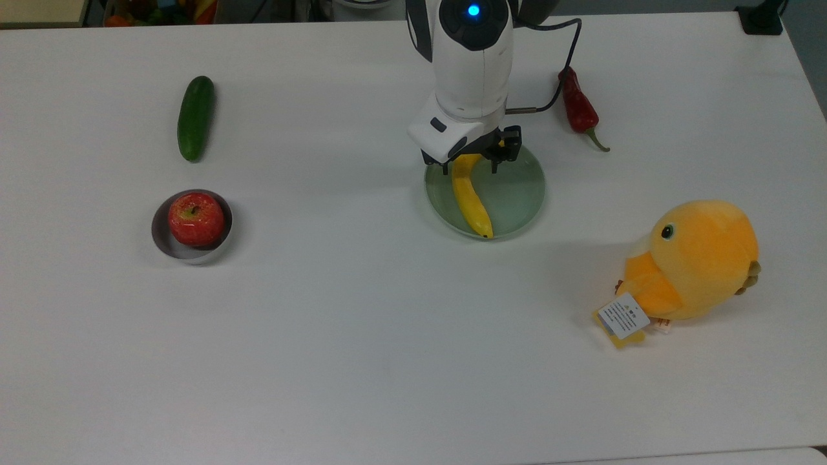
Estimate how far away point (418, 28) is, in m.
0.629
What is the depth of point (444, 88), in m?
0.636
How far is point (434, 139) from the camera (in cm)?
68.8
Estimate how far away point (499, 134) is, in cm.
79.5
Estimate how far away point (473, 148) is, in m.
0.754
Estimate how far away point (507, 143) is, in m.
0.806
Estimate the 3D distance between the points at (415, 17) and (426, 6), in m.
0.018
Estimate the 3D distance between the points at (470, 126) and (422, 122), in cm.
5.8
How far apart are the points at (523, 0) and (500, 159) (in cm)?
25.6
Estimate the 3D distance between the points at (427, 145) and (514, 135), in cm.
16.4
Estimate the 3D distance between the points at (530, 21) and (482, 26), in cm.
13.3
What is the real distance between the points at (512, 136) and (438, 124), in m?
0.150
